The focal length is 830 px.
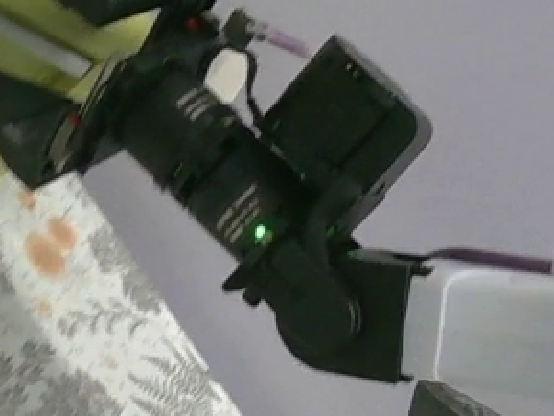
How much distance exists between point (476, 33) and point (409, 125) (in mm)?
281

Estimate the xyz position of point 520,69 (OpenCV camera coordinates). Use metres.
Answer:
(0.178, -0.100, 0.650)

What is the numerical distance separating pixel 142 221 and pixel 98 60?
229 mm

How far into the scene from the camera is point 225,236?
0.42 metres

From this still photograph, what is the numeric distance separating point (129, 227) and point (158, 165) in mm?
325

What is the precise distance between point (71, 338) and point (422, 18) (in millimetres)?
359

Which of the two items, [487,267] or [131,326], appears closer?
[487,267]

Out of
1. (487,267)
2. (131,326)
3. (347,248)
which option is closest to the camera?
(487,267)

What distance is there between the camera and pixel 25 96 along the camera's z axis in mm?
469

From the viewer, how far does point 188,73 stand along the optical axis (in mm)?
438

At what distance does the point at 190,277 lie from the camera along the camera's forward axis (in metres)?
0.73

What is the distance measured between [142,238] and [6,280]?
0.20 m

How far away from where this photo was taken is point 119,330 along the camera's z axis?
636mm

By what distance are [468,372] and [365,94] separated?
138 mm

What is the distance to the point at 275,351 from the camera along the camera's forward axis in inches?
28.86

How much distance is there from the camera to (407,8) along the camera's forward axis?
664 millimetres

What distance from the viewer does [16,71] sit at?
530mm

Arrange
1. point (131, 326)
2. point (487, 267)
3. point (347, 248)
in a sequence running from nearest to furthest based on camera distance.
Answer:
point (487, 267), point (347, 248), point (131, 326)

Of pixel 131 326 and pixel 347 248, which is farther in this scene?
pixel 131 326

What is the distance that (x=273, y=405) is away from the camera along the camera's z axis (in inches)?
29.12

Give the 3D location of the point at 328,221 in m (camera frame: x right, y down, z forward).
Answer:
(0.023, 0.007, 0.404)

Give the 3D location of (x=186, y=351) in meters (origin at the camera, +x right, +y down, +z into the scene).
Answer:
(-0.079, 0.124, 0.698)

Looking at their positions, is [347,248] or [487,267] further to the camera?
[347,248]
